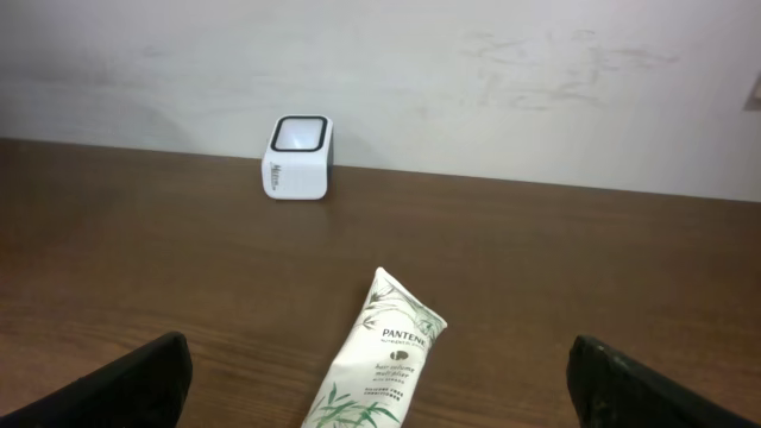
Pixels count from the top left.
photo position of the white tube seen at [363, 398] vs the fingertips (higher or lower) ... Lower.
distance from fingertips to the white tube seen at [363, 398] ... 16 centimeters.
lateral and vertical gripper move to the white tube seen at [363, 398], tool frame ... 1 centimeter to the left / 13 centimeters down.
